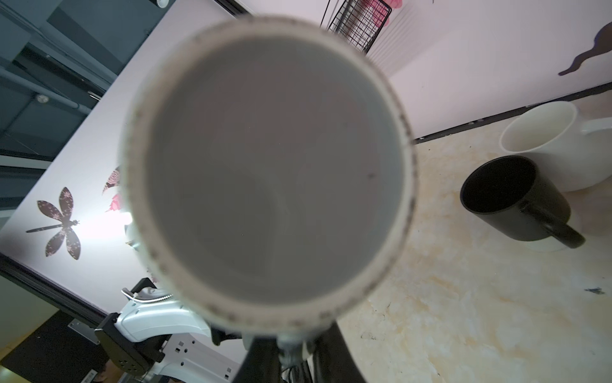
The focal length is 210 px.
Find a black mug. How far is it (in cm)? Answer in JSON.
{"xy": [508, 194], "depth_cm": 31.5}
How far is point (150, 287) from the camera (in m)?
0.41
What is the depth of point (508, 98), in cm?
46.6
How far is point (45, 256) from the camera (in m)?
0.66
